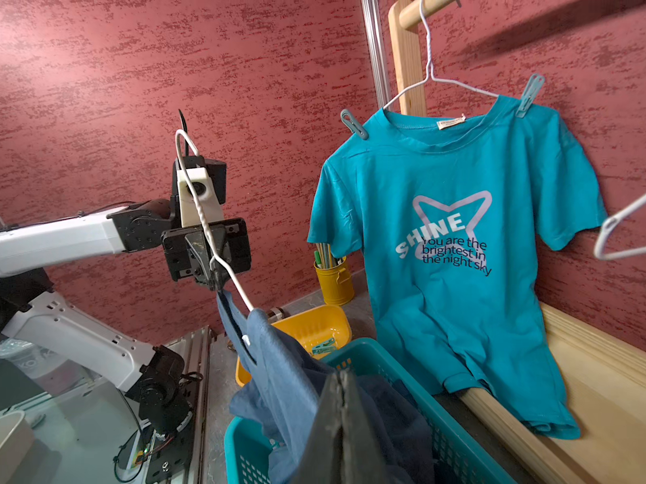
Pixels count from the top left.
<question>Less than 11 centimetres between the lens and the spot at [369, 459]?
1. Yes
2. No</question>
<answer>1</answer>
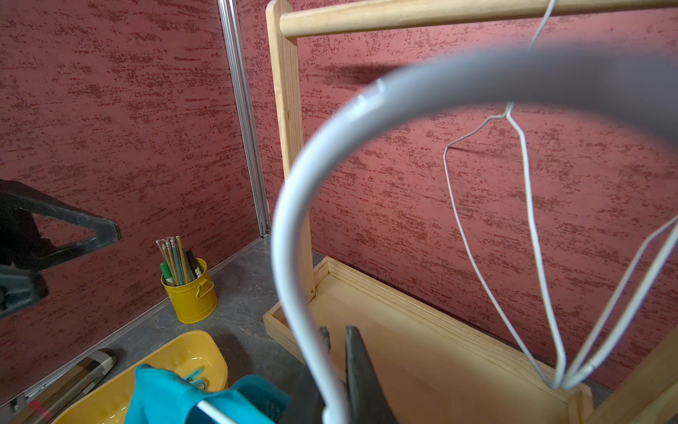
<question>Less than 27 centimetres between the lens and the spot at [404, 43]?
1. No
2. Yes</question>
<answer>1</answer>
